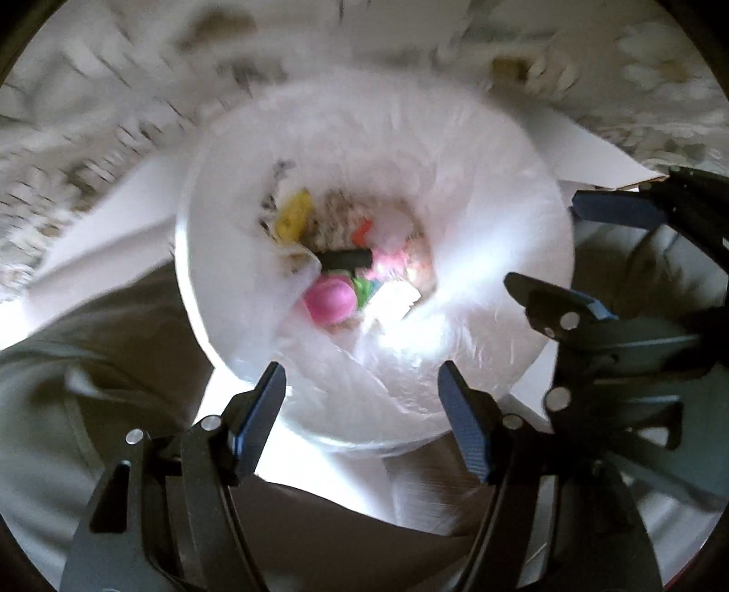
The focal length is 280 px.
Find the distance between the point at (x=336, y=285) and the camera. Answer in metres. Round it. 0.35 metres
Camera distance of the point at (x=202, y=344) in metres? Round it. 0.15 metres
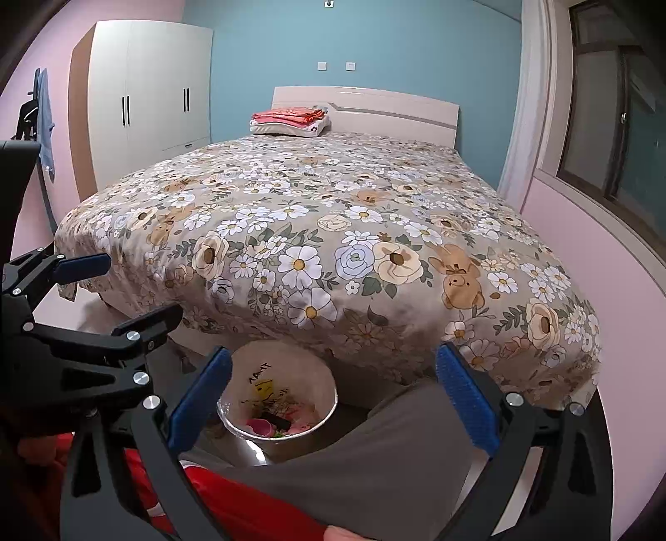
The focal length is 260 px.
Find the distance between the point at (x=297, y=400) and the camera. Answer in metres. Round it. 0.67 metres
Camera distance of the point at (x=336, y=279) in metres? Round it. 0.38 metres
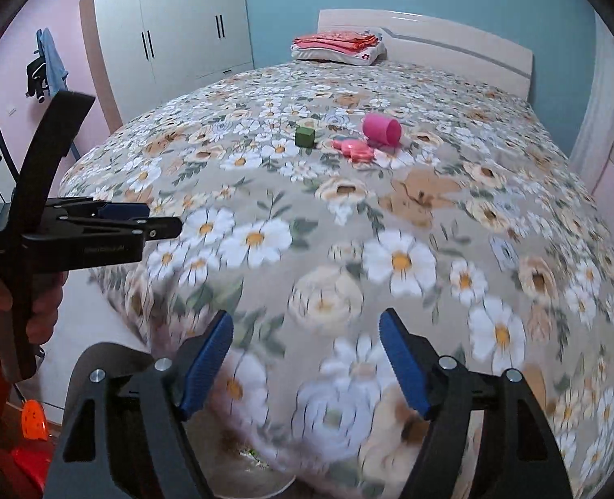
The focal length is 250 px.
Find the distance between the point at (x=144, y=209) and the camera. Answer in metres. Round it. 0.21 metres
Camera distance of the point at (x=512, y=270) in metres? Round it. 0.22 metres
